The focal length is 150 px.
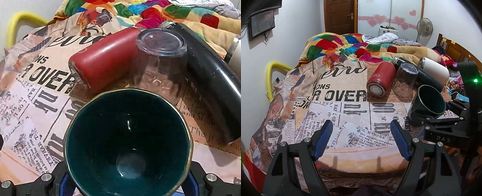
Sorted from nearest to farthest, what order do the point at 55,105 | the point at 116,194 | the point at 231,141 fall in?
1. the point at 116,194
2. the point at 231,141
3. the point at 55,105

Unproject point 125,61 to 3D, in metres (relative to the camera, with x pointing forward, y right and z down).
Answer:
(0.190, 0.007, -0.048)

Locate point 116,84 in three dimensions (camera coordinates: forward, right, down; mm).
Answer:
(217, -6, -19)

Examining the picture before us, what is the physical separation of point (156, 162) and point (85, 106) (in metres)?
0.075

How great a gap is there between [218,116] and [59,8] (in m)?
0.903

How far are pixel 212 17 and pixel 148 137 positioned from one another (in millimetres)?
664

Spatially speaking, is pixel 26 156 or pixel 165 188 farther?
pixel 26 156

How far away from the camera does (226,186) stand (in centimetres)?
5.5

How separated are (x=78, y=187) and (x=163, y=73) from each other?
0.125m

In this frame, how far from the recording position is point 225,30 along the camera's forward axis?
428mm

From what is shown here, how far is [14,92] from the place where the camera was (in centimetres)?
24.3

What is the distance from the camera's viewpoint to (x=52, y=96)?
0.221 meters

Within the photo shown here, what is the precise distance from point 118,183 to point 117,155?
27mm

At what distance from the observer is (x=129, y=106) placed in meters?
0.105

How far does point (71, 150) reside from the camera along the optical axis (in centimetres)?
8.1

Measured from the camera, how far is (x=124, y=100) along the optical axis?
4.00 inches

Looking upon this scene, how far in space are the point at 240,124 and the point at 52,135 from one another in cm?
22.3

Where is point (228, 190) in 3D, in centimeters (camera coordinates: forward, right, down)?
(5.5, 6.2, 5.1)

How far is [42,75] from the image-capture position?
25.8cm

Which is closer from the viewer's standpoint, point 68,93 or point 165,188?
point 165,188

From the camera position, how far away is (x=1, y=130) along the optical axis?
192 millimetres

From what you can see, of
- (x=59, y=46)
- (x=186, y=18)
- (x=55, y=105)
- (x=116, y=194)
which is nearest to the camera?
(x=116, y=194)

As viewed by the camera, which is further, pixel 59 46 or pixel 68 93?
pixel 59 46
